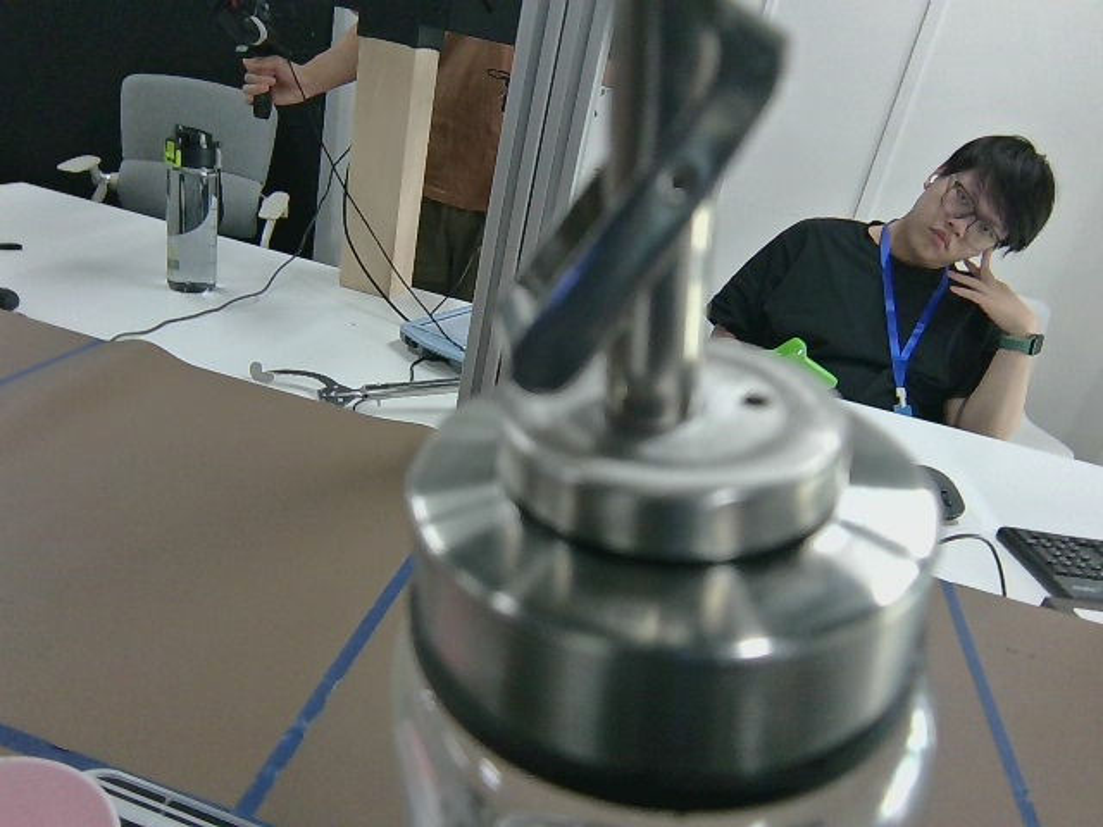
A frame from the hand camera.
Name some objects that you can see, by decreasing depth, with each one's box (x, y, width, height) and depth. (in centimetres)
blue lanyard: [879, 224, 71, 191], 147.0 cm
black wristwatch: [998, 334, 46, 23], 137.3 cm
clear water bottle: [165, 124, 56, 169], 111.1 cm
black computer mouse: [919, 465, 46, 57], 99.1 cm
metal clamp tool: [250, 362, 208, 45], 95.8 cm
black keyboard: [996, 527, 107, 74], 90.5 cm

